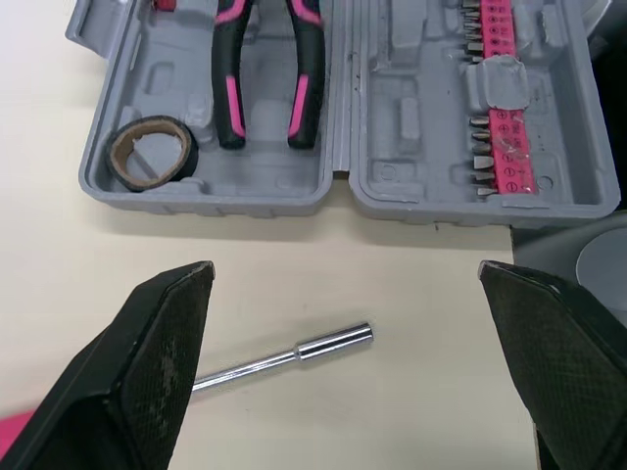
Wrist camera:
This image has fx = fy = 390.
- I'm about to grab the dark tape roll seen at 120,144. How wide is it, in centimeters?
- About 4.3 centimeters.
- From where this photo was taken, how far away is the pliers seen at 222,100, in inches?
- About 7.2 inches.
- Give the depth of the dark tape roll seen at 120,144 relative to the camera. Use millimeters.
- About 190 millimeters.
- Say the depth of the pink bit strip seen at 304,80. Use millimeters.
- About 184 millimeters.
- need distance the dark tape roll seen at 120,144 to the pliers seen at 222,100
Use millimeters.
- About 56 millimeters.
